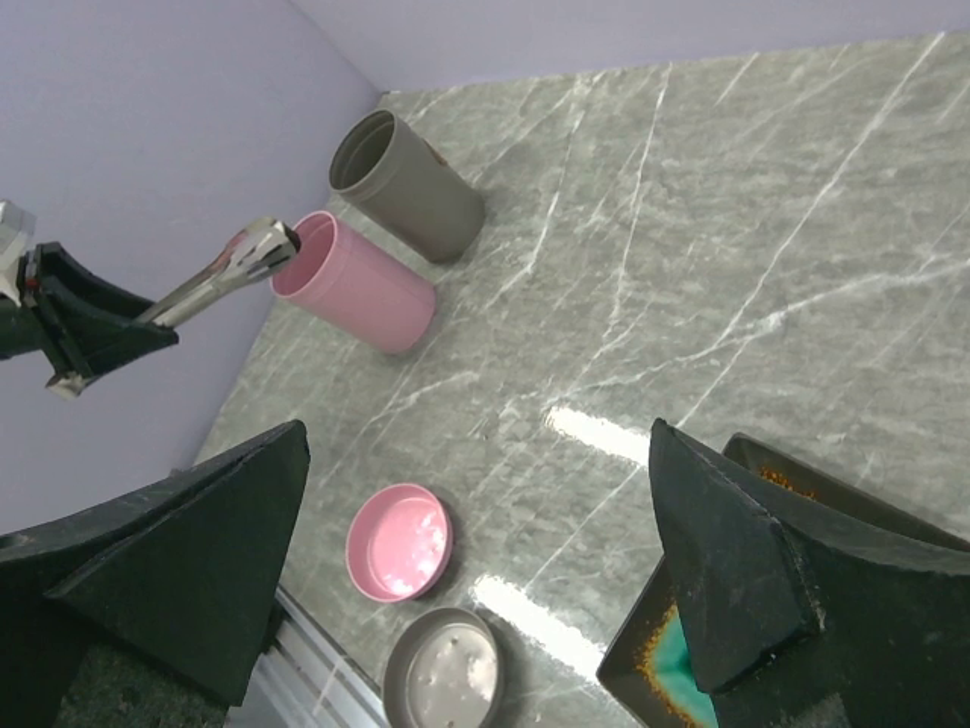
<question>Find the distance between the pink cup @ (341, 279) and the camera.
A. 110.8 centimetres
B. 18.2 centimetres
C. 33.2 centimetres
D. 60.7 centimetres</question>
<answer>D. 60.7 centimetres</answer>
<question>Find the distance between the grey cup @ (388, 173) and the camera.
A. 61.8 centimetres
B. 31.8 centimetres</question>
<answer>A. 61.8 centimetres</answer>
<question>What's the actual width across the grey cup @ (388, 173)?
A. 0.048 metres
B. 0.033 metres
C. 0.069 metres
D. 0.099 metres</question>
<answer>D. 0.099 metres</answer>
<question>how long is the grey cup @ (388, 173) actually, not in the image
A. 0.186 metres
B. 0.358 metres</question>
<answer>A. 0.186 metres</answer>
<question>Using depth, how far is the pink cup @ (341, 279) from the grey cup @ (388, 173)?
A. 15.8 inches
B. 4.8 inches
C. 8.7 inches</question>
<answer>B. 4.8 inches</answer>
